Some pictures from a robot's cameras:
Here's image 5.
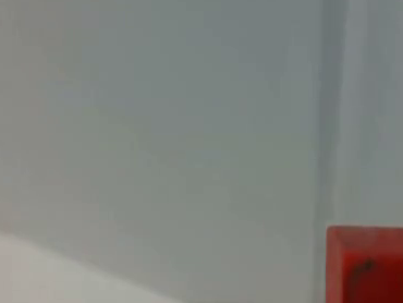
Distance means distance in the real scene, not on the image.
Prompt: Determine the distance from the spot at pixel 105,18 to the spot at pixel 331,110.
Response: Just about 18.9 cm.

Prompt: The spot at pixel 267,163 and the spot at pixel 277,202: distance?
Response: Around 4.0 cm, point to point.

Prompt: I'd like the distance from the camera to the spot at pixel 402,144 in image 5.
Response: Somewhere near 46.6 cm.

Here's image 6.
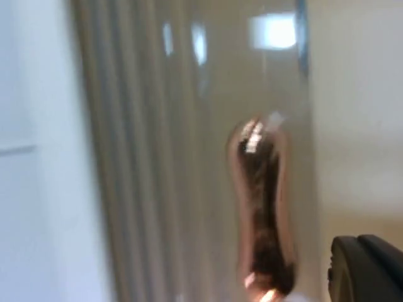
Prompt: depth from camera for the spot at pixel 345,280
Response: Approximately 11.4 cm.

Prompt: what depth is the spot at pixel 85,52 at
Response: Estimated at 42.0 cm.

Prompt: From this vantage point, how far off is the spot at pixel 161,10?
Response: I'd estimate 44.8 cm.

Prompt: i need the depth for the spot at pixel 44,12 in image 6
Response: I'd say 38.4 cm.

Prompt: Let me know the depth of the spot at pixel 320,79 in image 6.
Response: 32.8 cm, roughly.

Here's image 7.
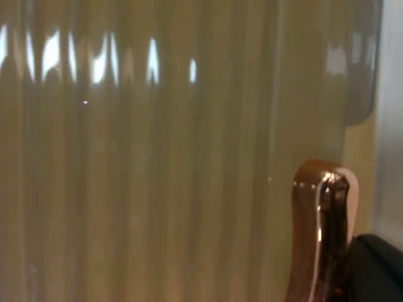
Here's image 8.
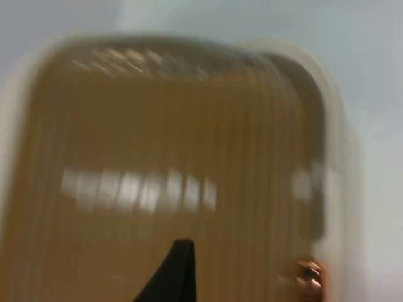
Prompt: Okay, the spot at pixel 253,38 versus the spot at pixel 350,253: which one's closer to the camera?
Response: Pretty sure it's the spot at pixel 350,253.

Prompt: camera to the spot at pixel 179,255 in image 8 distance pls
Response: 13.3 cm, roughly.

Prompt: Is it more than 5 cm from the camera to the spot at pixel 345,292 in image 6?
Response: Yep

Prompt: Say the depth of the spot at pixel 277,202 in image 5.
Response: It's roughly 56.0 cm from the lens.

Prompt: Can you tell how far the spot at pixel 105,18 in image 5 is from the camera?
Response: Around 52.5 cm.

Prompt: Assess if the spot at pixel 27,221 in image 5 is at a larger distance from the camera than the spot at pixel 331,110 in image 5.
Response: Yep

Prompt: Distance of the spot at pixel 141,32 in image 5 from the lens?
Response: Its depth is about 51.6 cm.

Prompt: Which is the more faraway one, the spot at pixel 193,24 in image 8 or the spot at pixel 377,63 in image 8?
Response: The spot at pixel 193,24 in image 8 is the more distant one.

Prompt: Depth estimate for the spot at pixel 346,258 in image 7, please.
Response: About 12.2 cm from the camera.

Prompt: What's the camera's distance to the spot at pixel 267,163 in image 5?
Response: Close to 54.0 cm.

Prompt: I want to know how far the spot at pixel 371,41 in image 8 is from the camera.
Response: About 34.1 cm from the camera.

